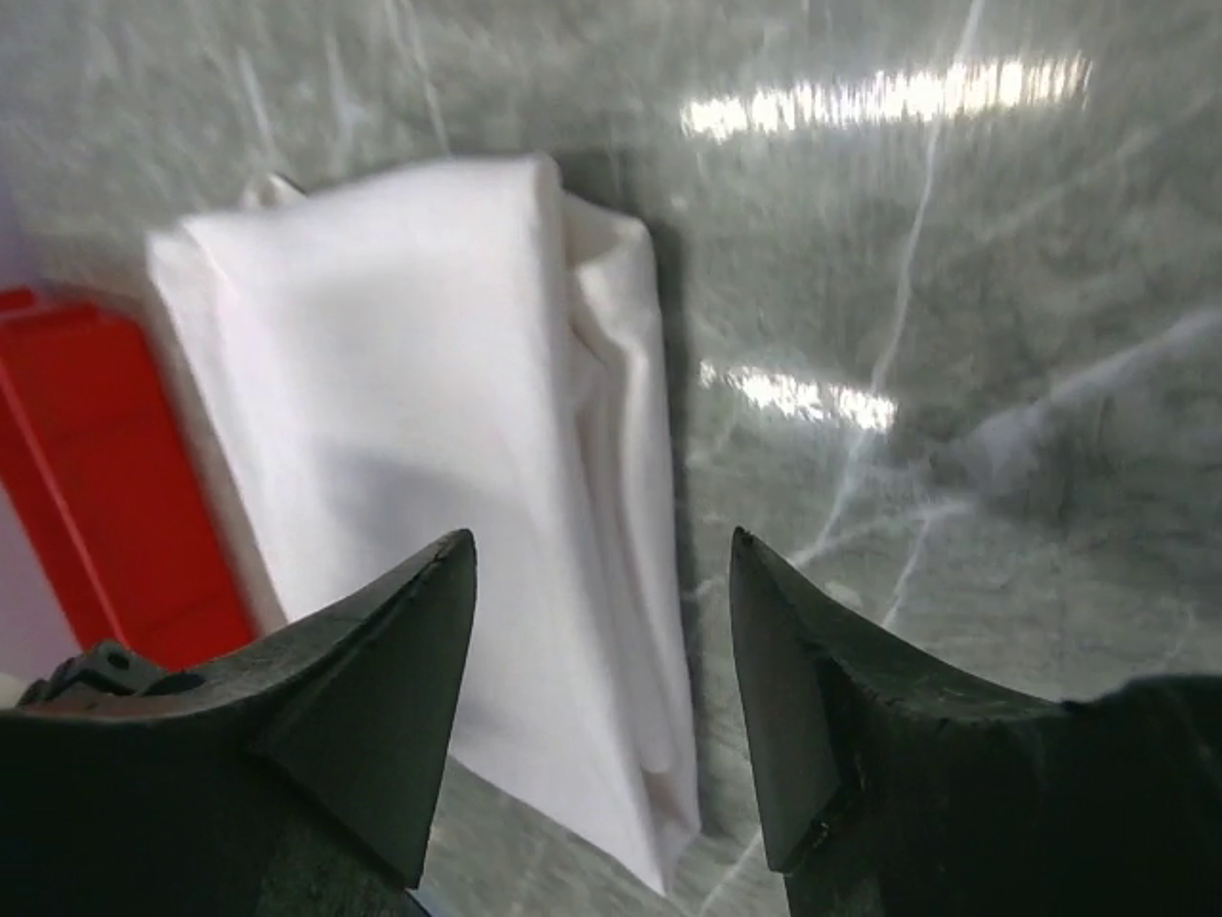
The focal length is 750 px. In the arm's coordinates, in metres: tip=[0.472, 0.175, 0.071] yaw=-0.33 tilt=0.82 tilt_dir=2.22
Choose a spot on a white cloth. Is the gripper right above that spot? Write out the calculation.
White cloth: at (422, 344)
Where the gripper would land: (751, 458)
Gap right in the image ≈ -0.099 m
Gap up in the image ≈ 0.015 m
Image right, in the arm's axes = (cos(yaw), sin(yaw)) = (cos(-0.33), sin(-0.33)) = (0.946, -0.324)
Image up, in the arm's axes = (-sin(yaw), cos(yaw)) = (0.324, 0.946)
Move = gap right * image right + gap up * image up = -0.099 * (0.946, -0.324) + 0.015 * (0.324, 0.946) = (-0.089, 0.046) m
Goal = tip + move = (0.472, 0.175) + (-0.089, 0.046) = (0.383, 0.221) m
Distance to move = sqrt((-0.089)^2 + 0.046^2) = 0.100 m
Lined up (within 0.02 m)? 0.100 >= 0.02, so no
